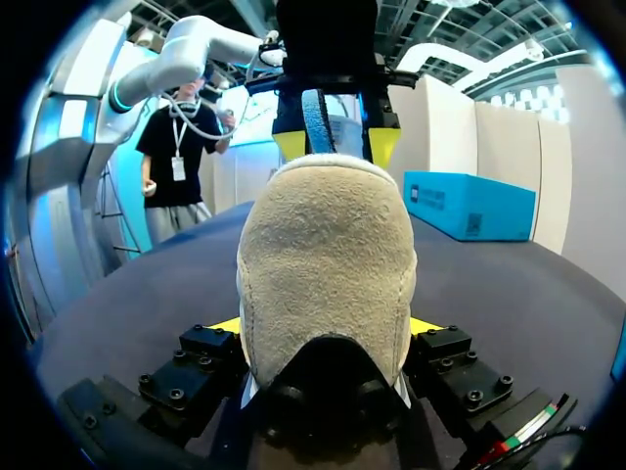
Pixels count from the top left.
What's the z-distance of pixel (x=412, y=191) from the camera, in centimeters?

Its depth is about 60.6 centimeters.

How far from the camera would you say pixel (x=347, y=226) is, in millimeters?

The depth is 72 millimeters.

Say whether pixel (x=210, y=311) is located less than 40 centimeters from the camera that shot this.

yes

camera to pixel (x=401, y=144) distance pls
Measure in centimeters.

Roughly 158.8 centimeters.

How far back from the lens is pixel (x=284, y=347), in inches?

Pixel (x=284, y=347) sits about 2.7 inches away.

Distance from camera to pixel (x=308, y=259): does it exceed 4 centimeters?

yes

